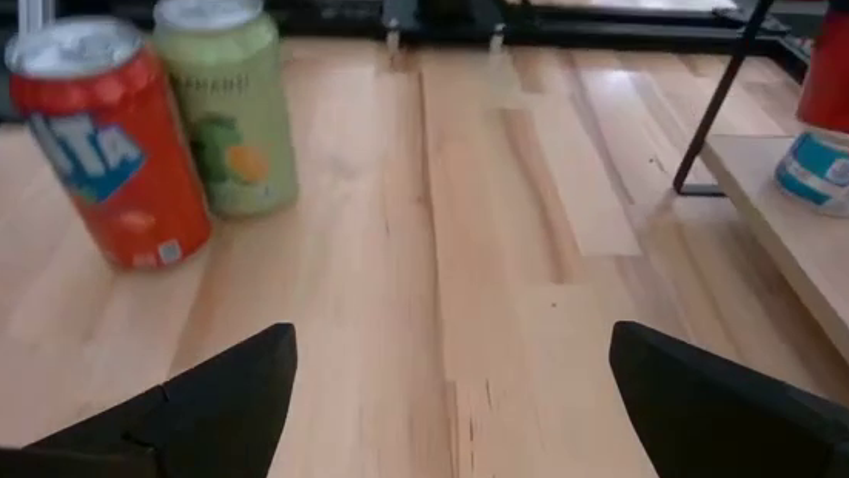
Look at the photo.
- If the red cola can @ (88,87) tows the green can @ (216,37) behind it, which way is the pair heading in the image, right or left?
= left
- Does the red cola can @ (88,87) sit sideways between the green can @ (216,37) and the image's left edge?
= yes
